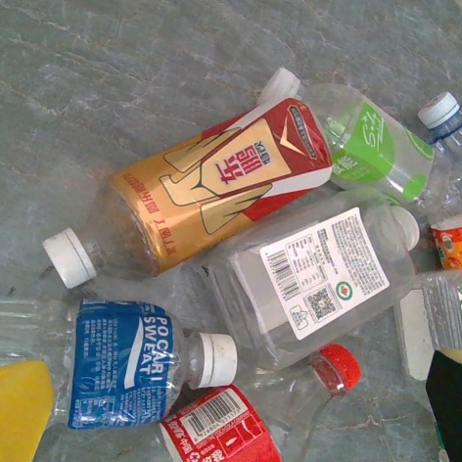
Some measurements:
Q: Sweeping the red-and-gold bottle at (208, 183) away from the blue Pocari bottle at (111, 364) means moving it which way in the image, right or left?
A) right
B) left
A: A)
Q: Scanning the photo from the right edge inward, does the red-and-gold bottle at (208, 183) show up later than the blue Pocari bottle at (111, 364)?
A) no
B) yes
A: A)
Q: In pixel coordinates where y counts downward from the top row, which of the blue Pocari bottle at (111, 364) or the red-and-gold bottle at (208, 183) has the larger y value?
A) the blue Pocari bottle
B) the red-and-gold bottle
A: A)
